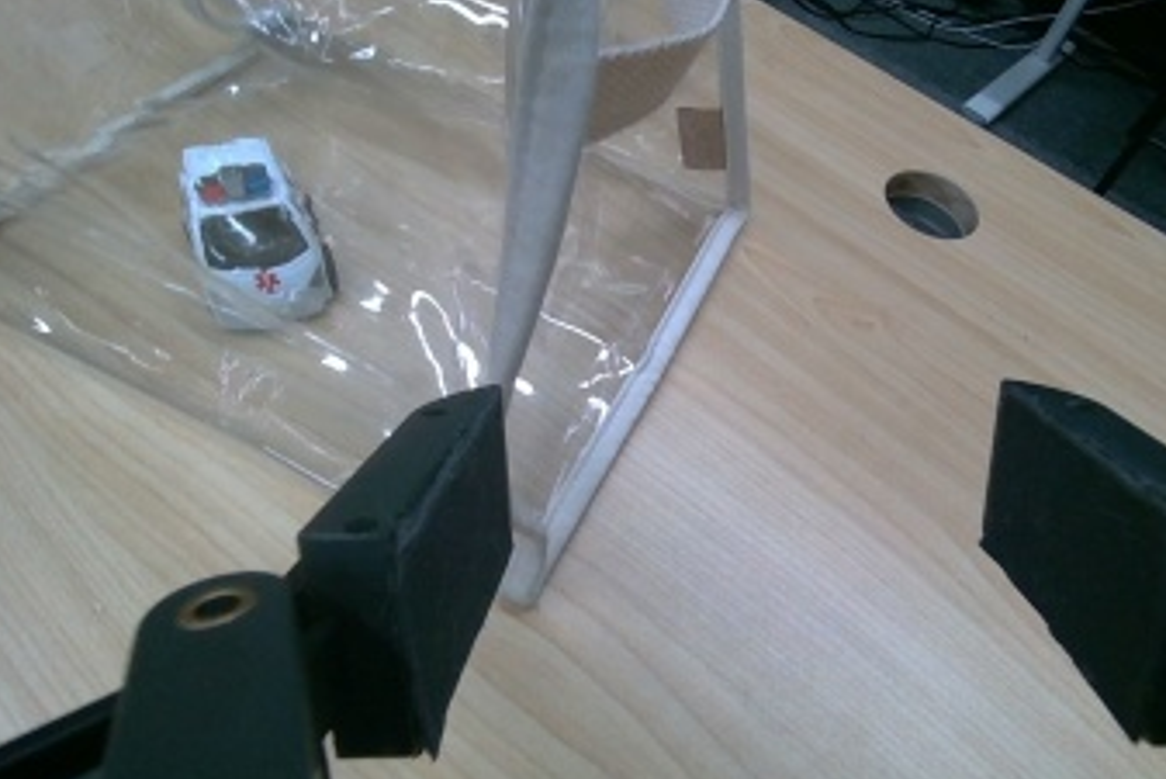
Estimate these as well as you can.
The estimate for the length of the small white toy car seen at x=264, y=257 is 6 cm.
